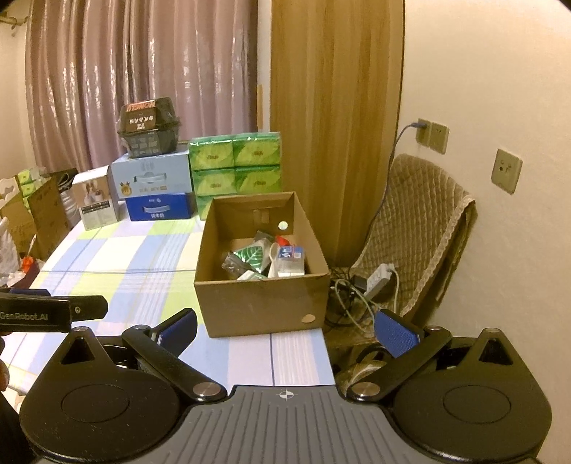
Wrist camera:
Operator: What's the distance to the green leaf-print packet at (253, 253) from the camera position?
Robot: 58.2 centimetres
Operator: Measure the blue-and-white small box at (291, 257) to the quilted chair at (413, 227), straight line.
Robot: 49.7 centimetres
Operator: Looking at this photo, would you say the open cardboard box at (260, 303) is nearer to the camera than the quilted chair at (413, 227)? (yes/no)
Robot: yes
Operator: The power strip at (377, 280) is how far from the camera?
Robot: 90.1 centimetres
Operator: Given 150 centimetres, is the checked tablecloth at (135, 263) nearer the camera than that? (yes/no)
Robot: yes
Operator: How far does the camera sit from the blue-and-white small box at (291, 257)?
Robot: 53.7 centimetres
